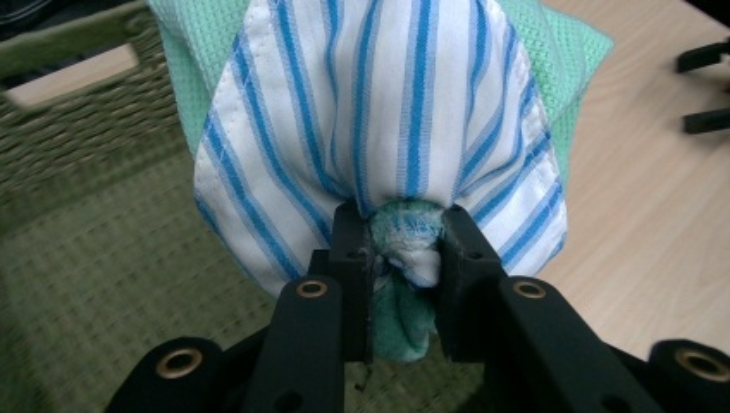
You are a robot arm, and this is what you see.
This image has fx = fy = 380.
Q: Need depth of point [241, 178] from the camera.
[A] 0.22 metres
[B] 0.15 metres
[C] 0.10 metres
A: [C] 0.10 metres
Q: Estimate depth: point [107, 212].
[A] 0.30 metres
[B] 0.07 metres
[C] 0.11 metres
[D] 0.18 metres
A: [A] 0.30 metres
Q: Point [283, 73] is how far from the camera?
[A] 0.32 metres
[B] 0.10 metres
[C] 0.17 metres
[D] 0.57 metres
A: [B] 0.10 metres
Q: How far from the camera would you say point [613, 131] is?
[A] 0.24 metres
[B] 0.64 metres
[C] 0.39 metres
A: [C] 0.39 metres
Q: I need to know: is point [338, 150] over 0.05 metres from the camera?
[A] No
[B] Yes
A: [B] Yes
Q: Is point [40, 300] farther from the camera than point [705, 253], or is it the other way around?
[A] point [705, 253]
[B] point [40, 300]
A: [A] point [705, 253]
